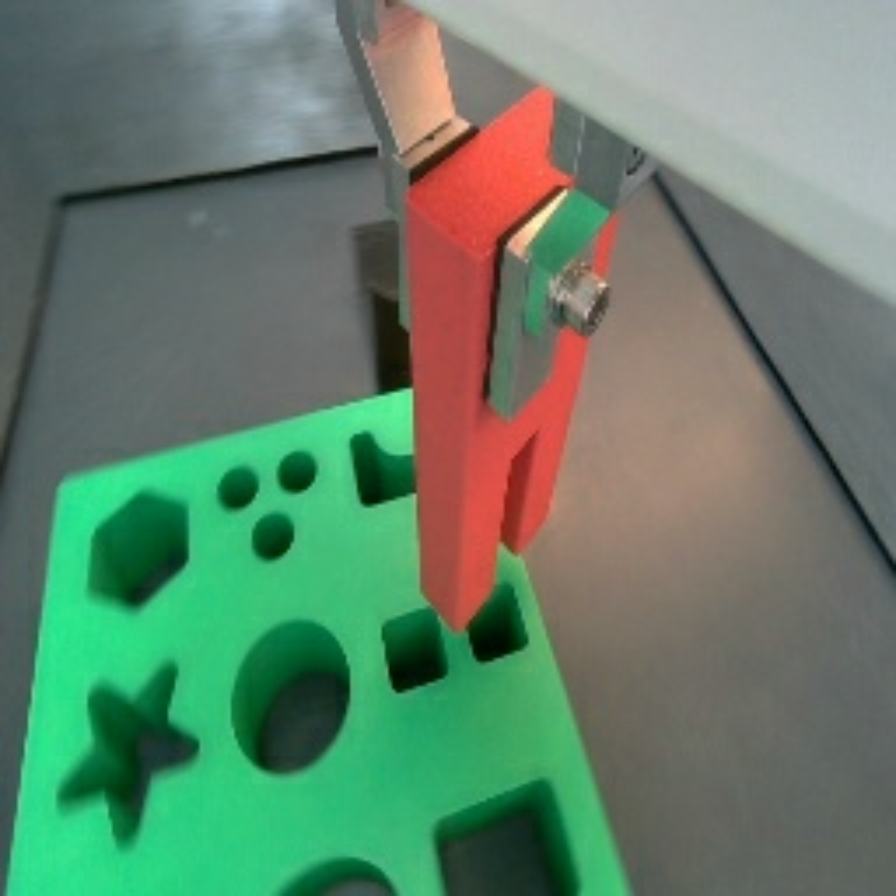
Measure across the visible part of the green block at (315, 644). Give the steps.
True size ≈ 23.5 cm
Opposite edges: (40, 644), (547, 644)
Size in pixels = 547 - 40 = 507 px
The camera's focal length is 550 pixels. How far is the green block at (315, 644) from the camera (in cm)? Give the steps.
Depth = focal length * true size / size in pixels = 550 * 23.5 / 507 = 25.5 cm
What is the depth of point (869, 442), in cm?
34.9
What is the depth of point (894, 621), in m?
0.317
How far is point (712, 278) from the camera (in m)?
0.452
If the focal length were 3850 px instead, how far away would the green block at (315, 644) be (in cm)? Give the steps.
Depth = focal length * true size / size in pixels = 3850 * 23.5 / 507 = 178.5 cm
